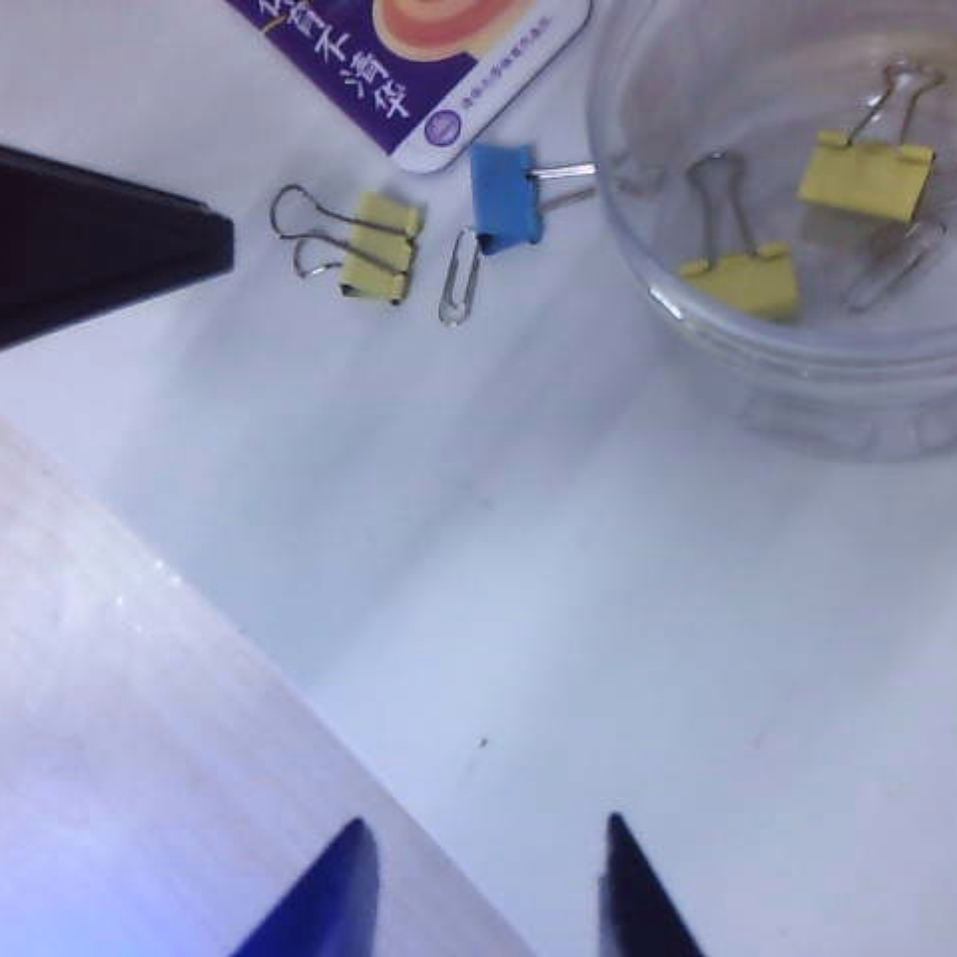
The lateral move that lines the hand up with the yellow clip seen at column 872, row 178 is 7 centimetres to the right.
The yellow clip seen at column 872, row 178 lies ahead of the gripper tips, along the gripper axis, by 14 centimetres.
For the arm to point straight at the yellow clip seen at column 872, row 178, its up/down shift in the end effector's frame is 3 centimetres up.
